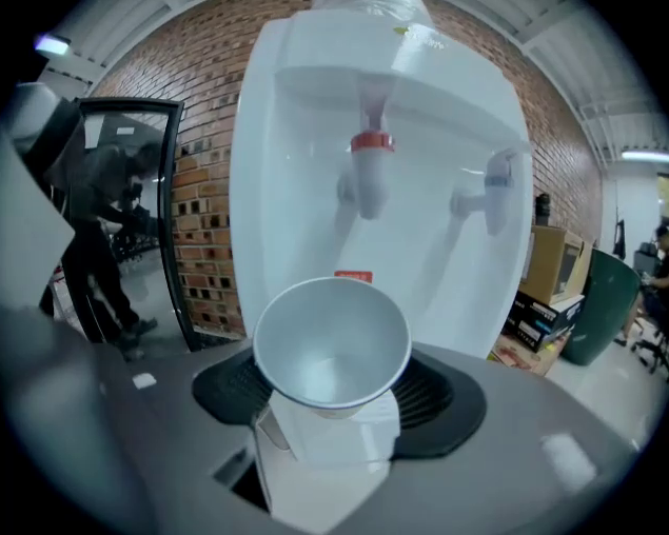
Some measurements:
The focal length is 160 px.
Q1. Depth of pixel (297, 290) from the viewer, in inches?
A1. Looks like 3 inches.

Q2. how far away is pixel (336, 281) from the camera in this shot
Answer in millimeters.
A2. About 91 millimeters from the camera.

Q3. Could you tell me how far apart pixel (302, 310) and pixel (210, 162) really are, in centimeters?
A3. 66 centimeters or so.

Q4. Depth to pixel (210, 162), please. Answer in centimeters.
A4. Maybe 41 centimeters.

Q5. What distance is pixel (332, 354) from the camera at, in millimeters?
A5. Maybe 96 millimeters.

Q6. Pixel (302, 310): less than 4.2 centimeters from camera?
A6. no

